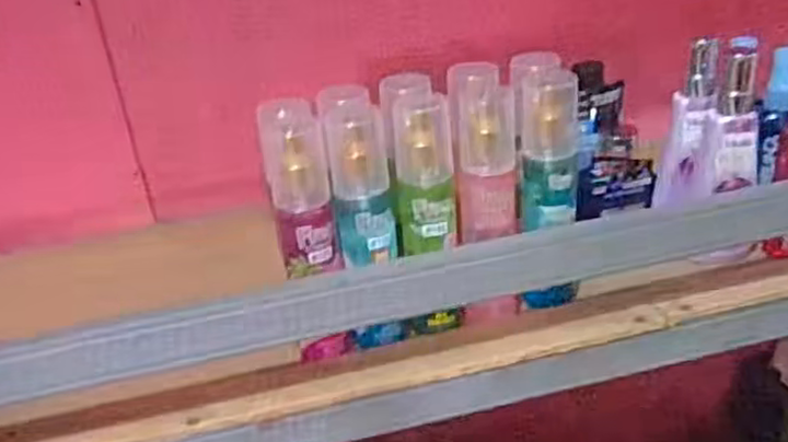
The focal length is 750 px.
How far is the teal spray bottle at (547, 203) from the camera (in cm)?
49.2
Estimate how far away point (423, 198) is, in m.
0.47
